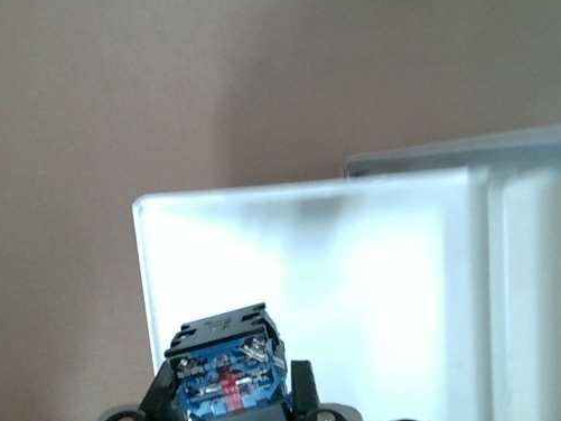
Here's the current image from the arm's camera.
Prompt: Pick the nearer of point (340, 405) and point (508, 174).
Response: point (340, 405)

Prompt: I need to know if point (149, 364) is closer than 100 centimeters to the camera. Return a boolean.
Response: true

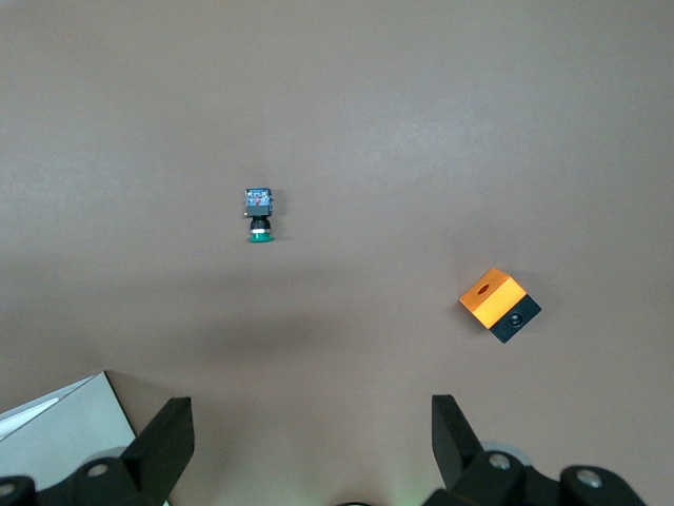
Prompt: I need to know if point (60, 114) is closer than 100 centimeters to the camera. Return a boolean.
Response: true

